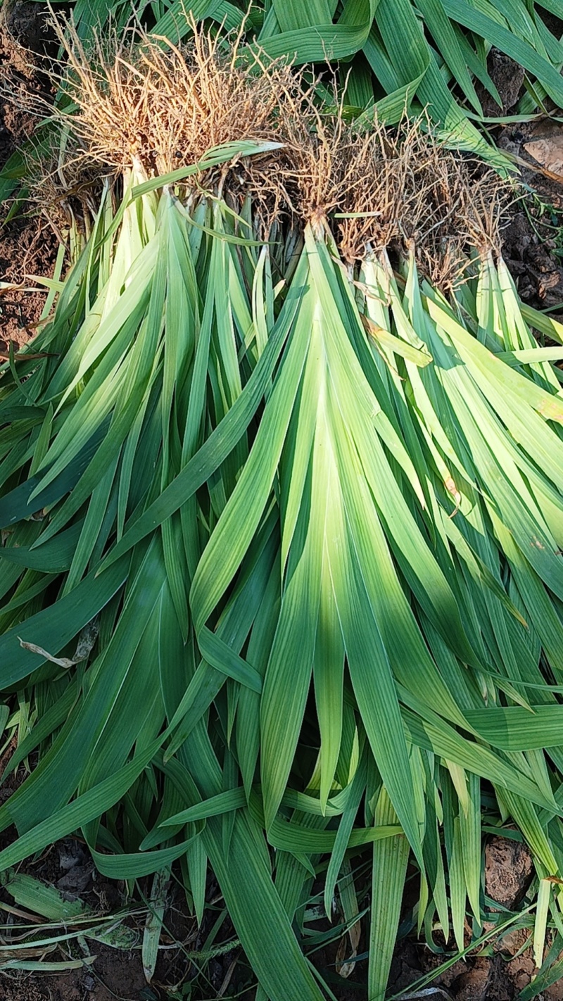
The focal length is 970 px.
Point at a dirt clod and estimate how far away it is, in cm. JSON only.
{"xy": [507, 871], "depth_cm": 68.1}
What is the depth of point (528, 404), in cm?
76.8
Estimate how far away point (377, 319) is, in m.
0.788
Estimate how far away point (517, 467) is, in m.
0.749
